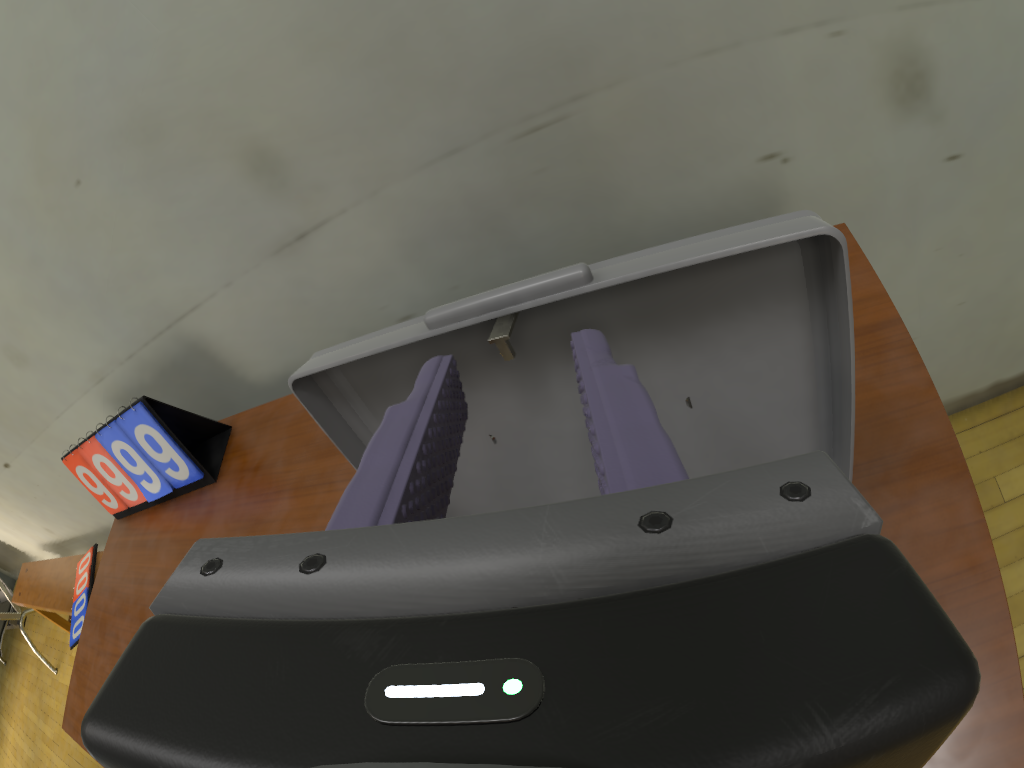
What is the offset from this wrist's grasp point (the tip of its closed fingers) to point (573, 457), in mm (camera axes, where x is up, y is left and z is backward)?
(-42, -30, -86)

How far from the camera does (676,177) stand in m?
0.51

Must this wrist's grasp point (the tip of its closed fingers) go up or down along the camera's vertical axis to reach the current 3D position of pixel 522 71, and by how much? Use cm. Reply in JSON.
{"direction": "up", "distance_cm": 28.6}

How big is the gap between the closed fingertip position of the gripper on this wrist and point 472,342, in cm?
5.6

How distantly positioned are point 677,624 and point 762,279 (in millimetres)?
171

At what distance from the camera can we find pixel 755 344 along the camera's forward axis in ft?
0.67

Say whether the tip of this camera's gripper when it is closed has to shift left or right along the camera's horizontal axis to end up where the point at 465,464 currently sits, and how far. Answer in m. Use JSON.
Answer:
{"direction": "left", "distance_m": 0.029}

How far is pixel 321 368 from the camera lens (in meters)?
0.23

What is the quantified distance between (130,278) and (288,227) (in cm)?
28.7

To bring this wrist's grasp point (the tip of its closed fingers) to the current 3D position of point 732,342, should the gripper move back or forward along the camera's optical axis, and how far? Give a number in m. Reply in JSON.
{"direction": "forward", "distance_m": 0.021}

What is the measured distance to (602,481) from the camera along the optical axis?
10.5 cm

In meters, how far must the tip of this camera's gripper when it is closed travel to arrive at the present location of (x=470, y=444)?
0.11

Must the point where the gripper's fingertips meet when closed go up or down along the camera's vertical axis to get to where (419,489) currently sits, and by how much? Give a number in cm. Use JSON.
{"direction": "down", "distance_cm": 2.8}

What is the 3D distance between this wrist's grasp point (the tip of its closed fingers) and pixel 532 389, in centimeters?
6.2

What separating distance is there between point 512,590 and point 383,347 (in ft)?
0.55

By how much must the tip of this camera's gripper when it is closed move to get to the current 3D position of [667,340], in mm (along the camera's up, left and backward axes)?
(15, -64, -28)

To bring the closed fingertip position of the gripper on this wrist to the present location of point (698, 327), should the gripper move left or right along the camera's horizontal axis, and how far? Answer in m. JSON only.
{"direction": "right", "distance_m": 0.075}

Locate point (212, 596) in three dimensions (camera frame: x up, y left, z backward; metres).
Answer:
(-0.033, 0.046, -0.067)

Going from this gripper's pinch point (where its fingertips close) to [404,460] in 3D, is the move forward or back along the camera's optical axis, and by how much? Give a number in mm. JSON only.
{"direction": "back", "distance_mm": 66}

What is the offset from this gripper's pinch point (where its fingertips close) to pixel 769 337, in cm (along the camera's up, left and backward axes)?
(1.6, -10.6, -1.5)
